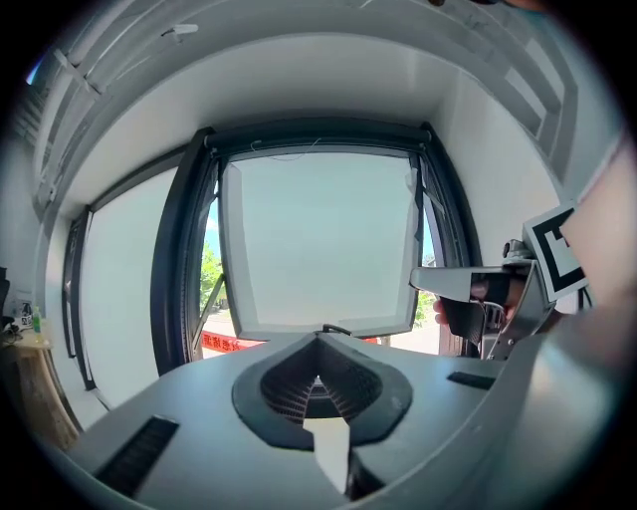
(1) What's the z-distance of the sash at [319, 244] from the camera?
[A] 6.9 in
[B] 22.3 in
[C] 15.1 in
[D] 10.2 in
Solution: [B] 22.3 in
(2) What's the z-distance of the surface at [372, 245] from the camera?
[A] 110.4 in
[B] 22.4 in
[C] 64.8 in
[D] 38.1 in
Solution: [B] 22.4 in
(3) What's the z-distance of the surface at [292, 226] from the camera?
[A] 10.7 in
[B] 21.9 in
Solution: [B] 21.9 in
(4) What's the z-distance of the surface at [363, 288] from the camera?
[A] 23.2 in
[B] 41.8 in
Solution: [A] 23.2 in
(5) What's the z-distance of the surface at [450, 251] from the camera?
[A] 9.7 in
[B] 15.9 in
Solution: [B] 15.9 in
(6) What's the z-distance of the surface at [370, 153] from the camera?
[A] 8.1 in
[B] 12.9 in
[C] 20.4 in
[D] 5.1 in
Solution: [C] 20.4 in
(7) What is the distance between the surface at [248, 178] and the sash at [319, 244], measured point to point?
[A] 27.5 in
[B] 15.4 in
Solution: [B] 15.4 in
(8) How far into the scene is the surface at [248, 178], counting from the camera?
[A] 9.7 in
[B] 20.8 in
[C] 44.8 in
[D] 96.3 in
Solution: [B] 20.8 in
